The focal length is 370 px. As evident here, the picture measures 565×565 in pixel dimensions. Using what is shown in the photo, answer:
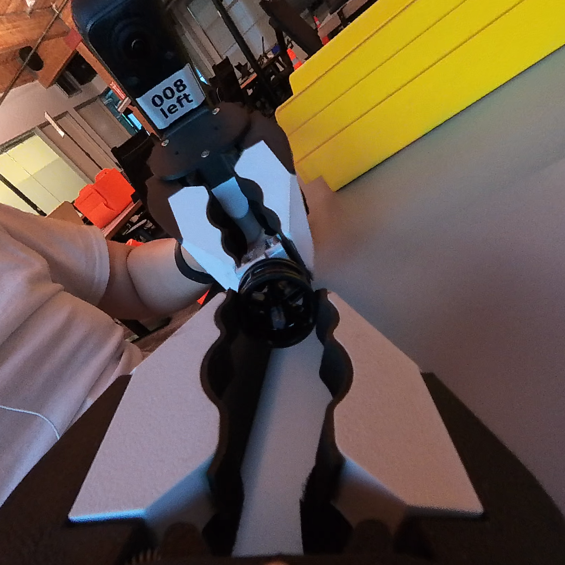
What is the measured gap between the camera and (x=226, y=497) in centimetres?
18.5

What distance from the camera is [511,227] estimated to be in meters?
0.212

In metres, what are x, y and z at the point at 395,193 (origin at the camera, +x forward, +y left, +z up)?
(0.331, -0.096, 0.073)

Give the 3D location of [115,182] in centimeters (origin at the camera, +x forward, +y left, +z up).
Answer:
(300.8, 131.2, 74.8)

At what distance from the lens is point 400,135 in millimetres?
380

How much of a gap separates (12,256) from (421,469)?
390 mm

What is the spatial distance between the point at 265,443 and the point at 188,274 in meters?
0.216

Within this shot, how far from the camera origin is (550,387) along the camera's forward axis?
0.135m

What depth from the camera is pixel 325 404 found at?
7.70 inches

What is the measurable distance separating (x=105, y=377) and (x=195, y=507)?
11.22 inches

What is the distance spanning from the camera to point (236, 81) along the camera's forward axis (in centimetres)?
350.2

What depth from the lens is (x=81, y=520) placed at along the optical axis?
0.188ft

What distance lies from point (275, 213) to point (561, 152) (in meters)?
0.179

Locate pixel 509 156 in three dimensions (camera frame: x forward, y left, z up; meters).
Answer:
(0.266, -0.153, 0.082)

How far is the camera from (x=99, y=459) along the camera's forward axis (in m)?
0.068

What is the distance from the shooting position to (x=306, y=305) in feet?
0.439

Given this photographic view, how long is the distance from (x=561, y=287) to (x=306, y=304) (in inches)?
4.62
